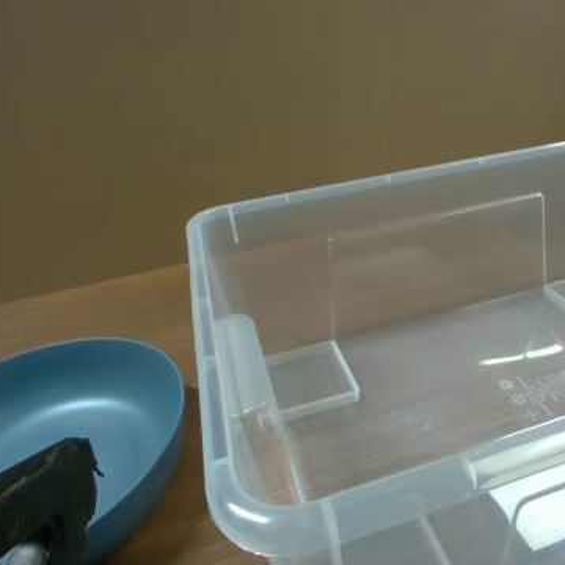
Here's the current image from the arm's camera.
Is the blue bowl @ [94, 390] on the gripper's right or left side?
left
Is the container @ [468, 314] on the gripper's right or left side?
right
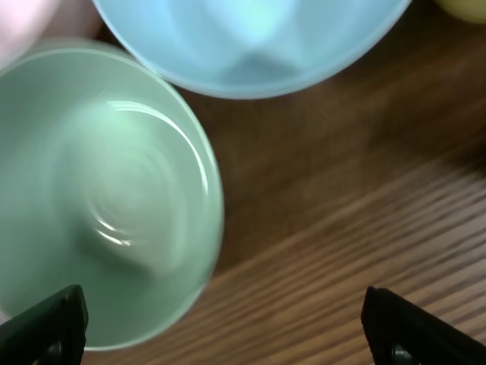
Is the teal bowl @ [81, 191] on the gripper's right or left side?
left
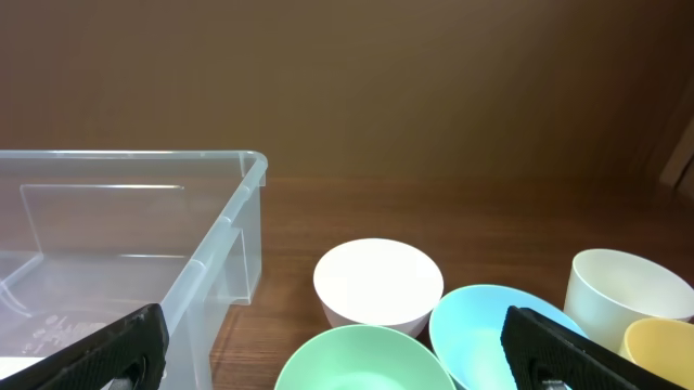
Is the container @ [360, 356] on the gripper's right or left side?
right
